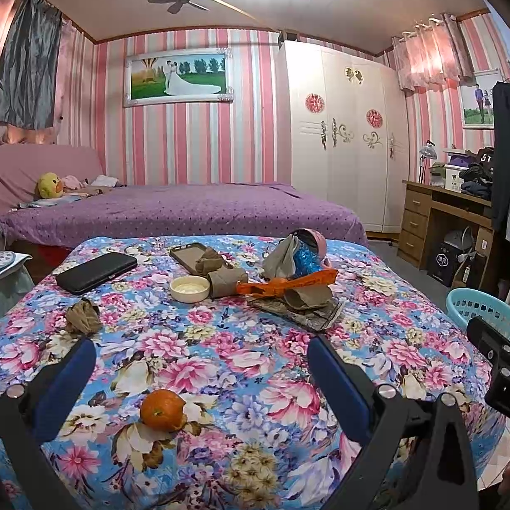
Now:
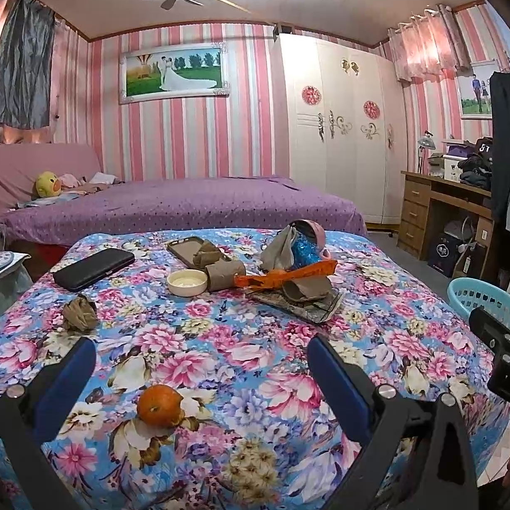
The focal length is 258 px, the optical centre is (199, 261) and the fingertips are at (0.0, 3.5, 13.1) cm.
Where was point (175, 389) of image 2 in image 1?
[178, 394]
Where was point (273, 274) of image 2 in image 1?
[275, 282]
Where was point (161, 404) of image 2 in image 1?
[164, 408]
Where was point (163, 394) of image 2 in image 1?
[166, 398]
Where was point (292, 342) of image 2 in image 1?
[292, 350]
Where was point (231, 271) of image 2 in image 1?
[233, 279]
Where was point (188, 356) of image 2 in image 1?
[190, 361]
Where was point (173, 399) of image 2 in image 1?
[176, 403]
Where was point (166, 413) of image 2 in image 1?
[168, 418]
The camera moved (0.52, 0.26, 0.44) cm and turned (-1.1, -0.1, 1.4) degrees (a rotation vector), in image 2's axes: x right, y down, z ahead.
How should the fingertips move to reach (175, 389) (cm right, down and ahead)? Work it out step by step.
In image 1: (178, 394)
Lens distortion: too large to triangulate
Depth by eye ≈ 21.4 cm
Right of the camera ≈ -2.2 cm
Down from the camera ≈ 11.6 cm
From the fingertips = (right, down, depth) - fingertips = (-2.2, 11.6, 21.4) - (0.0, 3.5, 13.1) = (-2.2, 8.1, 8.3) cm
Between the fingers? no
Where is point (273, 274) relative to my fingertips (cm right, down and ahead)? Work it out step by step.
In image 1: (275, 282)
Lens distortion: small
Corrected for the turn = (275, 282) rotated by (1.1, 0.1, -1.4) degrees = (276, 275)
Parallax in x = 276 - 273 = 3 px, too small to triangulate
Depth by eye ≈ 34.1 cm
Right of the camera ≈ 10.1 cm
Down from the camera ≈ 1.7 cm
From the fingertips = (right, down, depth) - fingertips = (10.1, 1.7, 34.1) - (0.0, 3.5, 13.1) = (10.1, -1.8, 21.0) cm
Between the fingers? no
